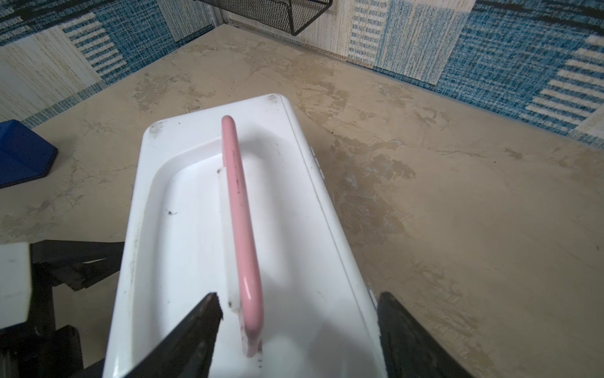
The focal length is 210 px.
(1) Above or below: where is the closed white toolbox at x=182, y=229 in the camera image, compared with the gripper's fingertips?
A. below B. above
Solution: B
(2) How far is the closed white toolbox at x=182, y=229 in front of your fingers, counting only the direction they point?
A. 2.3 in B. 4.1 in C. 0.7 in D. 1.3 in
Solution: A
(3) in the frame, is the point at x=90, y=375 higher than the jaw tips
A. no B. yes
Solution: A
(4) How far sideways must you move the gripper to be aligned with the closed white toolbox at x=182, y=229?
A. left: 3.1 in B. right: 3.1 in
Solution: A
